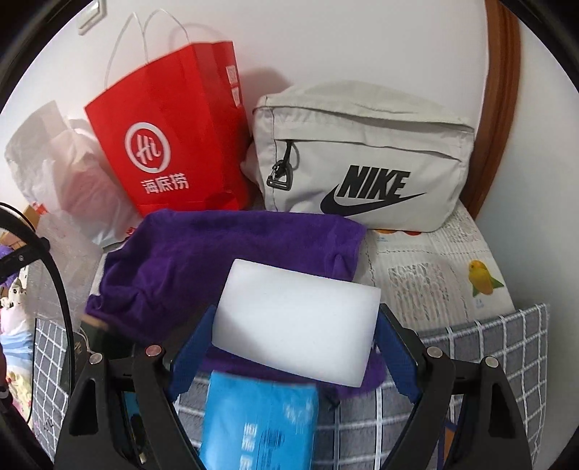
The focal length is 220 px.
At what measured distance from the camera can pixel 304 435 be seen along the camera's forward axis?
0.116 meters

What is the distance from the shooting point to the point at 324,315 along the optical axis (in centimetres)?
9.8

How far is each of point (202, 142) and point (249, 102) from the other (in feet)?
0.498

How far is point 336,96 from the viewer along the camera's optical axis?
23.5cm

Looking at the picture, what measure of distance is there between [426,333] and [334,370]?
0.164 m

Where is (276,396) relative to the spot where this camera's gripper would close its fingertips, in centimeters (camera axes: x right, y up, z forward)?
(-1.4, -7.4, 0.7)

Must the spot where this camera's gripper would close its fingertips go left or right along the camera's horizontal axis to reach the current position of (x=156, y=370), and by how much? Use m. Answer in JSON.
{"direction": "left", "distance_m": 0.049}

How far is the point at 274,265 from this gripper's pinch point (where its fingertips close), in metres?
0.151

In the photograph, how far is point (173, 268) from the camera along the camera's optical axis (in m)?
0.288

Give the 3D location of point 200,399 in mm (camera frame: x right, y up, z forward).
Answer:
(-99, -162, 180)

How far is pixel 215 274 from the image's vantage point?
0.279 m

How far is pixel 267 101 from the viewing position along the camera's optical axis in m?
0.237

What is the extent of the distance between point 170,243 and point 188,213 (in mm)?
59

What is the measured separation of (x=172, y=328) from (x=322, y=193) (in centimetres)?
24.8

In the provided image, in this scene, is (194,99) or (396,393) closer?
(396,393)

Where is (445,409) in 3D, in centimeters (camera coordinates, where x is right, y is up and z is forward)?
(4.5, -4.8, 4.0)

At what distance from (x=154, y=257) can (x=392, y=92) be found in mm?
454

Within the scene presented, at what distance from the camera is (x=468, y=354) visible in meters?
0.165

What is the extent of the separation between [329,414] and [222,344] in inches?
5.68

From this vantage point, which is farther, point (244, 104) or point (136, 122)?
point (244, 104)

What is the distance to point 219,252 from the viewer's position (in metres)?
0.302

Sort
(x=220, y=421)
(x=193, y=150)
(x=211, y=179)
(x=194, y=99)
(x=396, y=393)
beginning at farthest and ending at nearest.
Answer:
(x=211, y=179) → (x=193, y=150) → (x=194, y=99) → (x=396, y=393) → (x=220, y=421)

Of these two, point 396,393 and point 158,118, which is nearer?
point 396,393

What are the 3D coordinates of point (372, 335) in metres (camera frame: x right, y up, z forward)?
(0.036, -0.041, 0.092)

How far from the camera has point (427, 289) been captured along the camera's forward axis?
24.2 cm

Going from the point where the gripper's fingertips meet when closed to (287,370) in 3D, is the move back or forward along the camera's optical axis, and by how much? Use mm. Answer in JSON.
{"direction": "back", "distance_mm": 36}

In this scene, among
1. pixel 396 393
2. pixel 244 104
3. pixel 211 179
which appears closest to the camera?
pixel 396 393
